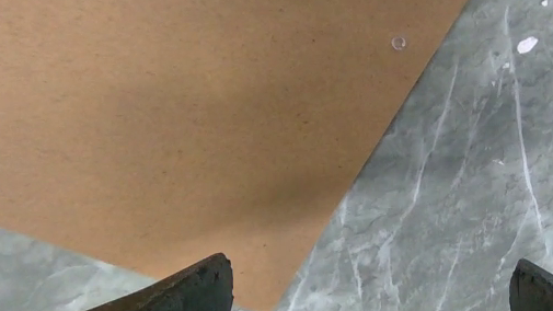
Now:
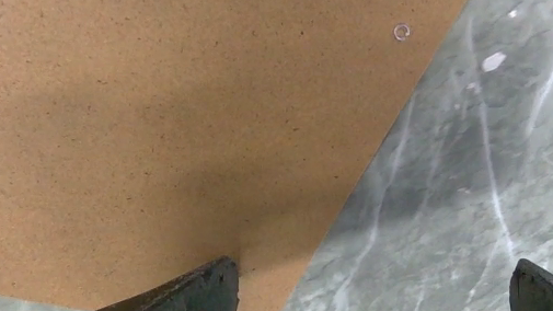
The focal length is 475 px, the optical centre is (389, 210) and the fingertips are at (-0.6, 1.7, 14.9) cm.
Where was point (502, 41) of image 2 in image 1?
[534, 27]
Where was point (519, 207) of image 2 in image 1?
[548, 181]
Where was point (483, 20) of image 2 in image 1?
[518, 8]
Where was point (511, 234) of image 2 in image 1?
[540, 207]
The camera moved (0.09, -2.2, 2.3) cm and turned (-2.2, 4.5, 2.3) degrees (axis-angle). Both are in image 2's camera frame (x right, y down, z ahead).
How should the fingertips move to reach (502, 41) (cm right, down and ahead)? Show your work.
In image 1: (534, 27)
Lens distortion: small
With the camera's turn undone = (534, 27) rotated by (2.2, -4.5, -2.3) degrees = (488, 5)
Disparity in y = 5 - 41 = -36 px
Pixels from centre = 5 - 210 = -205 px
Depth = (focal length · move down - pixels from centre · move ahead) / disparity = (475 · (-2.2) - (-205) · 2.3) / (-36) = (-1045 - (-471.5)) / (-36) = -573.5 / (-36) = 15.9 cm
Right of the camera = (x - centre x) · depth / focal length = (502 - 389) · 15.9 / 475 = 3.8 cm
Down from the camera = (y - centre y) · depth / focal length = (41 - 210) · 15.9 / 475 = -5.7 cm
Offset = (right, down, depth) - fingertips = (3.8, -5.7, 15.9) - (-0.6, 1.7, 14.9) = (4.4, -7.4, 1.0) cm
Between the fingers? no
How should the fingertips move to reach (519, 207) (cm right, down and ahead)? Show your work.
In image 1: (548, 181)
Lens distortion: small
With the camera's turn undone = (548, 181) rotated by (2.2, -4.5, -2.3) degrees = (506, 158)
Disparity in y = 158 - 207 = -49 px
Pixels from centre = 158 - 210 = -52 px
Depth = (focal length · move down - pixels from centre · move ahead) / disparity = (475 · (-2.2) - (-52) · 2.3) / (-49) = (-1045 - (-119.6)) / (-49) = -925.4 / (-49) = 18.9 cm
Right of the camera = (x - centre x) · depth / focal length = (519 - 389) · 18.9 / 475 = 5.2 cm
Down from the camera = (y - centre y) · depth / focal length = (207 - 210) · 18.9 / 475 = -0.1 cm
Offset = (right, down, depth) - fingertips = (5.2, -0.1, 18.9) - (-0.6, 1.7, 14.9) = (5.8, -1.8, 4.0) cm
Between the fingers? no
